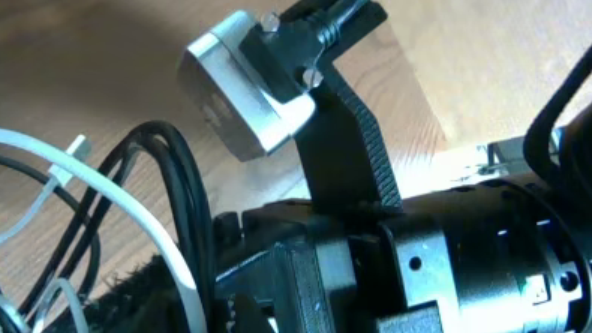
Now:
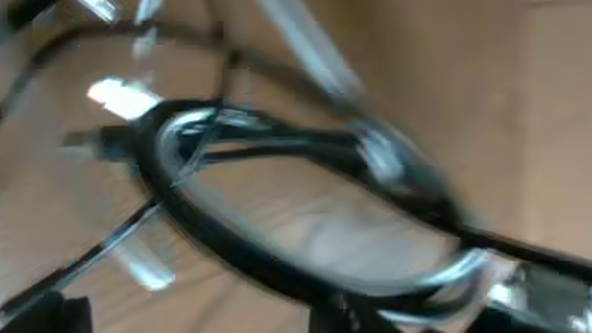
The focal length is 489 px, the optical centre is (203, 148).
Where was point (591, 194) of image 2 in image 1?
[471, 70]
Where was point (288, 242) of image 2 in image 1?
hidden
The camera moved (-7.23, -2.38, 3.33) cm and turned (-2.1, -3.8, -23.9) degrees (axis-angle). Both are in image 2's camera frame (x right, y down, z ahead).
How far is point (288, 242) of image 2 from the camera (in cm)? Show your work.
Match in image 1: hidden, so can't triangulate
Depth ≈ 36.3 cm
